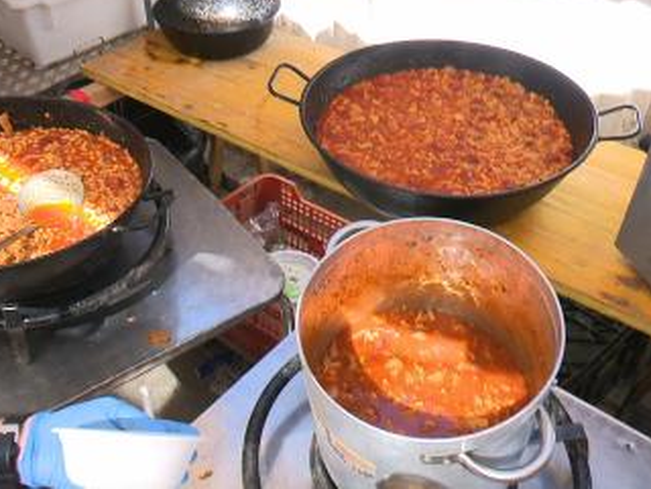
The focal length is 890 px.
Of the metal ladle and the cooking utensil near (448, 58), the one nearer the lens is the metal ladle.
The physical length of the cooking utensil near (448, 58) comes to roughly 59 centimetres.
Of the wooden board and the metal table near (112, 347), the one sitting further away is the wooden board.
